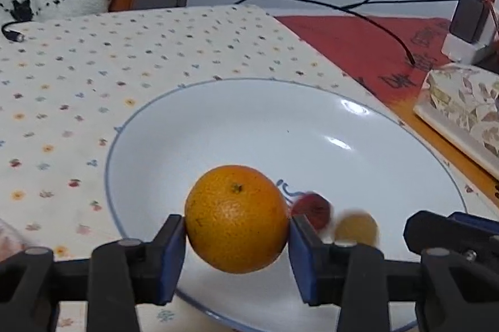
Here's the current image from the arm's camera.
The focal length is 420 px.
> I'm wondering whether the orange near (235, 210) is less wide than 0.019 metres. True or false?
False.
> Roughly how far is the white plate near (311, 138) from the orange near (235, 210) in the actual scene in m?
Roughly 0.170 metres in a straight line.
